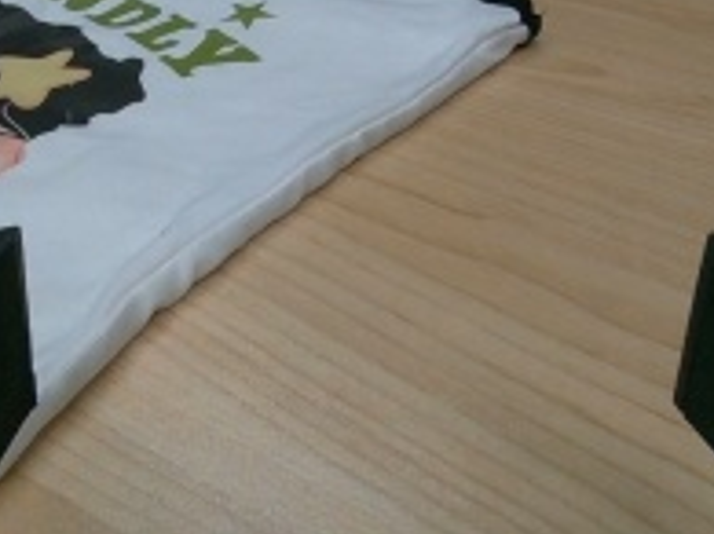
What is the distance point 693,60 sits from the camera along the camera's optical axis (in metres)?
0.277

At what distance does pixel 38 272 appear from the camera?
0.177 metres

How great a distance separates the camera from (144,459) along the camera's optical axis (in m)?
0.147

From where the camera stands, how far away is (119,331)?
16.4 centimetres

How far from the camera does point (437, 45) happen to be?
0.878ft

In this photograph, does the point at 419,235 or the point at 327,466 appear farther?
the point at 419,235

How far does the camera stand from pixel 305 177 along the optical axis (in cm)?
20.6

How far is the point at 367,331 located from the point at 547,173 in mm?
79

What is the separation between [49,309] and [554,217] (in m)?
0.125

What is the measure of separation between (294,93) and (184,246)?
8.0cm

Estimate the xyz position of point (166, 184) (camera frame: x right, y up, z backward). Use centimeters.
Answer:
(-5.0, 2.2, -20.3)

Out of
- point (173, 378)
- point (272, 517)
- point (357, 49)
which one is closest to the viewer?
point (272, 517)

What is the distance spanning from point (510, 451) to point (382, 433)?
2.4cm

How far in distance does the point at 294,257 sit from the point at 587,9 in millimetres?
183

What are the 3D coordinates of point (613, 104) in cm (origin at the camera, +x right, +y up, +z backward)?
(7.9, 5.1, -25.2)

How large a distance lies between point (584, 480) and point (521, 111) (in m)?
0.130

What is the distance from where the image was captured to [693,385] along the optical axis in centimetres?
8.9

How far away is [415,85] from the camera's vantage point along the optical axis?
0.247 metres

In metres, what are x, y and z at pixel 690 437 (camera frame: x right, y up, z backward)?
(0.063, -0.032, -0.159)

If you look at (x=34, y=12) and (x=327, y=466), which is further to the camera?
(x=34, y=12)

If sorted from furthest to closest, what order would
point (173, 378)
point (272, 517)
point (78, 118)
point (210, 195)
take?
point (78, 118)
point (210, 195)
point (173, 378)
point (272, 517)

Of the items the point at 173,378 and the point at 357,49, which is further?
the point at 357,49

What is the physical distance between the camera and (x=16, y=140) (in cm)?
21.7
